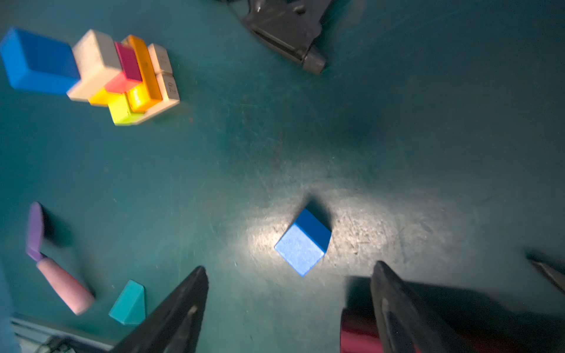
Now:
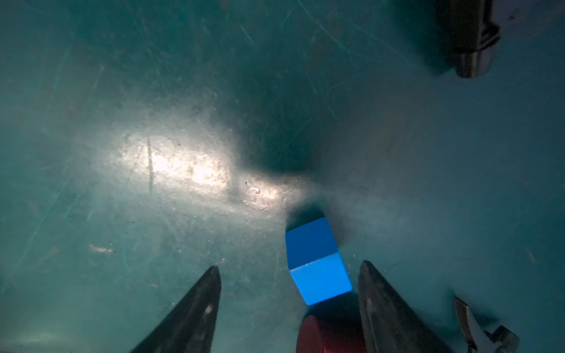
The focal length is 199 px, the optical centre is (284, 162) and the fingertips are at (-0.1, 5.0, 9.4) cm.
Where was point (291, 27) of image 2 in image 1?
[232, 114]
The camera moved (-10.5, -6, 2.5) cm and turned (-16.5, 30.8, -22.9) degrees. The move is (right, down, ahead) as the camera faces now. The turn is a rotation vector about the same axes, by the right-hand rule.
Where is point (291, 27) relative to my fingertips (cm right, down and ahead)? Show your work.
Same point in image 1: (232, 114)
Lens distortion: small
Without the rotation = (232, 114) rotated by (16.5, -30.8, 22.9) degrees = (118, -41)
Parallax in x = 118 - 291 = -173 px
Pixels from centre = 118 - 284 = -166 px
Depth = (focal length * move right - pixels from centre * move ahead) / parallax = (199 * (-10.5) - (-166) * 2.5) / (-173) = (-2089.5 - (-415)) / (-173) = -1674.5 / (-173) = 9.7 cm
Right of the camera ≈ 0.3 cm
Down from the camera ≈ -6.2 cm
Offset = (right, down, depth) - fingertips = (0.3, -6.2, 9.7) - (-0.1, 5.0, 9.4) = (0.4, -11.2, 0.3) cm
Is that point where the fingertips would close? no
